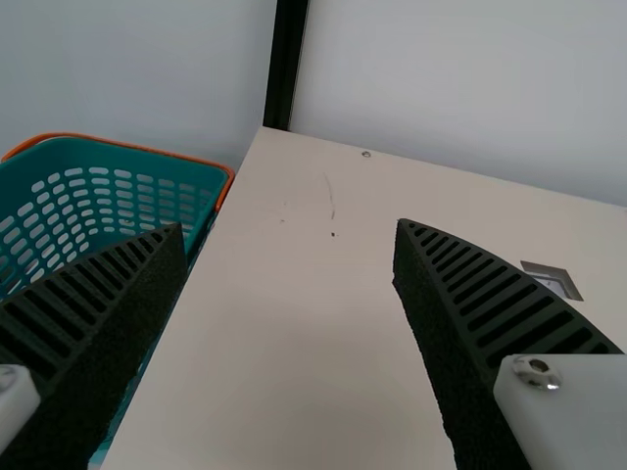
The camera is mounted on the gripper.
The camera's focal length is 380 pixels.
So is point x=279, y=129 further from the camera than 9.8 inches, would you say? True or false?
True.
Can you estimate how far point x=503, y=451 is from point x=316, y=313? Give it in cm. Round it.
28
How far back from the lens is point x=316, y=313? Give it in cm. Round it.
34
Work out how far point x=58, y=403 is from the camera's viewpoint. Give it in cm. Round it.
7
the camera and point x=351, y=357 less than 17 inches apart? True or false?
True.
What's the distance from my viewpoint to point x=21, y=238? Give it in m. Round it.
0.49
